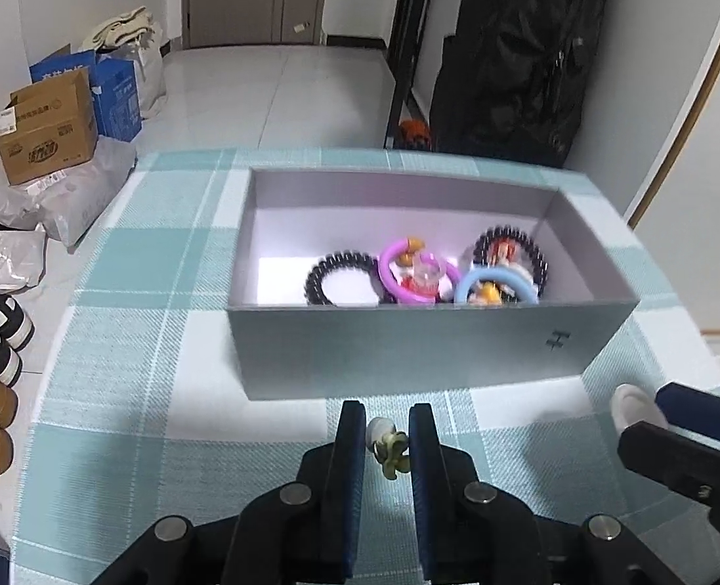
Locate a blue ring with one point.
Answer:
[493,284]

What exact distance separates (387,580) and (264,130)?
4.405 feet

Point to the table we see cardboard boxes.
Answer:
(45,130)

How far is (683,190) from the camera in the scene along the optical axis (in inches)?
15.29

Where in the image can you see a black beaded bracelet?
(337, 276)

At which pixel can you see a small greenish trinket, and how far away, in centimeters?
(389, 448), 11.7 centimeters

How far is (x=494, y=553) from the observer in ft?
0.19

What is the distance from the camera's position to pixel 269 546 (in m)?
0.06

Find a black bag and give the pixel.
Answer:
(525, 47)

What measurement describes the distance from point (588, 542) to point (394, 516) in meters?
0.10

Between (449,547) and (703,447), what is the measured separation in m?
0.10

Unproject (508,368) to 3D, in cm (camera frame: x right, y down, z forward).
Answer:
(7.1, 3.6, 18.2)

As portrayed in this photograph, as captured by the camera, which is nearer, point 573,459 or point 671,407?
point 671,407

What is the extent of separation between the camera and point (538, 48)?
39.3 centimetres

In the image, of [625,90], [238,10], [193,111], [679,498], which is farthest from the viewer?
[238,10]

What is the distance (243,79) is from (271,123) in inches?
20.75

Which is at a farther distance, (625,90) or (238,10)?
(238,10)

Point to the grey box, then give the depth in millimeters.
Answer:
(418, 349), 160 millimeters

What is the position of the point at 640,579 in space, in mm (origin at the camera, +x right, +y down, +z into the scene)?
(49, 49, 44)

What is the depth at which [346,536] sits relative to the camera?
0.07 m

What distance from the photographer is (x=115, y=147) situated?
0.95m

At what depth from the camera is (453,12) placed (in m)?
0.94

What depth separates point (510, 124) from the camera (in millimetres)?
480
